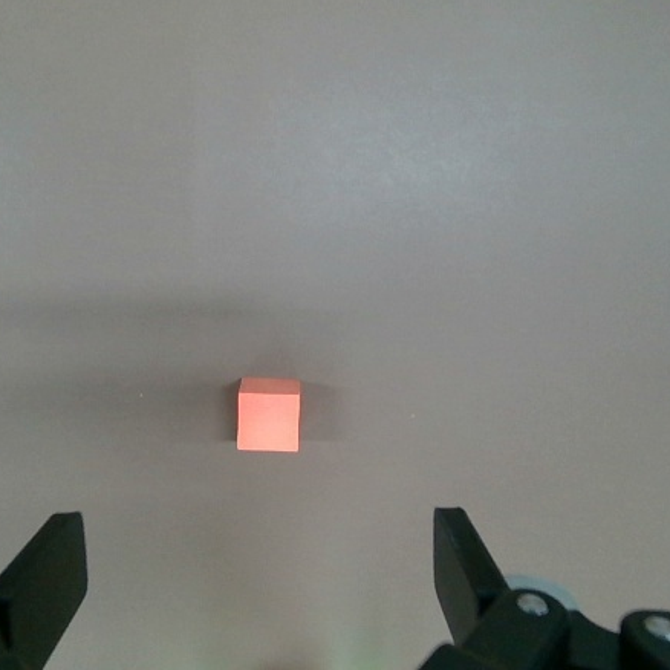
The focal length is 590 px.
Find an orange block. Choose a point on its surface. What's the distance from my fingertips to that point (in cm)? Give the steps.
Where the fingertips would meet: at (259, 520), depth ~ 16.4 cm
Orange block: at (269, 403), depth ~ 58.9 cm
Ahead = object depth - fingertip depth = 58.9 - 16.4 = 42.5 cm
Right of the fingertips ~ -1.8 cm
Down from the fingertips ~ 3.7 cm
Total distance = sqrt(ahead**2 + right**2 + down**2) = sqrt(42.5**2 + (-1.8)**2 + 3.7**2) = 42.7 cm
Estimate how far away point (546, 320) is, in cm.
63.9
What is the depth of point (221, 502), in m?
0.666
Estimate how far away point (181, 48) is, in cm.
59.3
